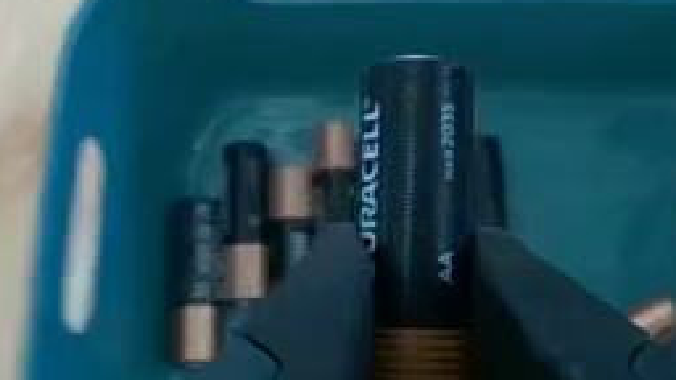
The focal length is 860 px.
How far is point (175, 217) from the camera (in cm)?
25.6
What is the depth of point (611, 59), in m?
0.256
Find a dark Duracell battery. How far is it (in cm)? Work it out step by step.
Pixel: (418, 88)
Endpoints: (376, 266), (468, 266)
Apparent span = 468 - 376 = 92 px
Real span ≈ 1.0 cm
Distance from the camera = focal length × real span / apparent span = 860 × 1.0 / 92 = 9.3 cm
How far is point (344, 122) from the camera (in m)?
0.271
